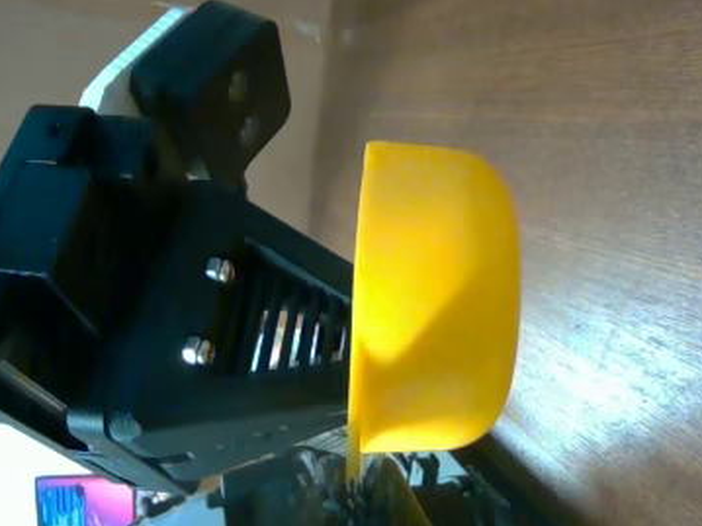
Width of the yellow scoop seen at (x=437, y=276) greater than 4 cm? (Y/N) N
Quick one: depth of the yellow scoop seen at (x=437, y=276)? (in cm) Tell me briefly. Measured from the camera, the yellow scoop seen at (x=437, y=276) is 10.0 cm away.
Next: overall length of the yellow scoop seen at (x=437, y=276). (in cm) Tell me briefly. A ruler laid along the yellow scoop seen at (x=437, y=276) would read about 5.2 cm.
